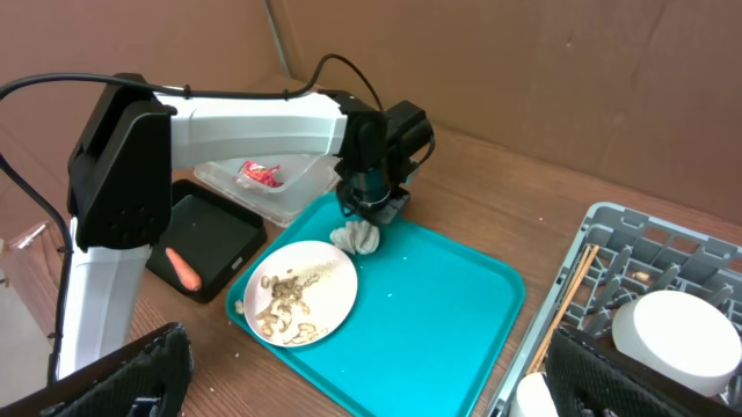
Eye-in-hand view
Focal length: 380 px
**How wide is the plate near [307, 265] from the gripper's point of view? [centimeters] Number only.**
19

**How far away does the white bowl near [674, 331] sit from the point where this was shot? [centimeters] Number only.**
41

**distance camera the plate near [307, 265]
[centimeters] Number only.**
64

